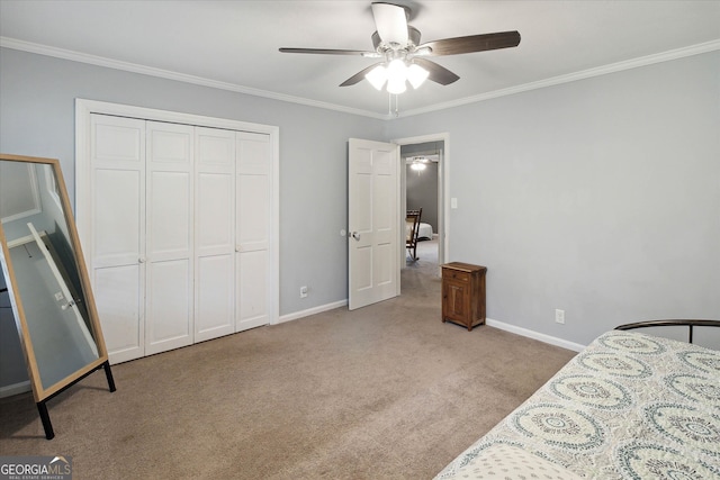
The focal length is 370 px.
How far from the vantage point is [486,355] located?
320 centimetres

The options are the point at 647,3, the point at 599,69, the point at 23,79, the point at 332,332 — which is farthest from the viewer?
the point at 332,332

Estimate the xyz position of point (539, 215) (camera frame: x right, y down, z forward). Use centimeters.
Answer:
(171, -24, 351)

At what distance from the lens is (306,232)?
13.8ft

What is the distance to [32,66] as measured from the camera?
2592 millimetres

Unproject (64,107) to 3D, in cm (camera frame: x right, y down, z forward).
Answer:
(-218, -98, 272)

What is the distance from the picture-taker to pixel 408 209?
12.5 metres

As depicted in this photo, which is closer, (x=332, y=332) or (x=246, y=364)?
(x=246, y=364)

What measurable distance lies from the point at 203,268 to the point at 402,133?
293 centimetres

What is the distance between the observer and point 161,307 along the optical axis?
128 inches

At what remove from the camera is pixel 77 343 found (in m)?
2.47

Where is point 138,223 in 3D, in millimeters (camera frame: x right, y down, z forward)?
(-1849, -141, 3076)

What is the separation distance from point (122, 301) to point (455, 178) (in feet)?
11.3

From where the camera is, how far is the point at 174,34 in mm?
2428

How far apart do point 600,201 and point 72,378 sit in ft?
13.5

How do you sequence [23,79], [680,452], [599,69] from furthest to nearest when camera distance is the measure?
[599,69] > [23,79] > [680,452]

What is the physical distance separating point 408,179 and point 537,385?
1027 centimetres

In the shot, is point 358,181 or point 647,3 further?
point 358,181

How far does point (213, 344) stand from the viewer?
3465 mm

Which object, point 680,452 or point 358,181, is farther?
point 358,181

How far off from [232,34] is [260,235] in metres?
1.95

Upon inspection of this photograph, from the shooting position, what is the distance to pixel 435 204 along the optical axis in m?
12.2

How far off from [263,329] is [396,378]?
165 cm
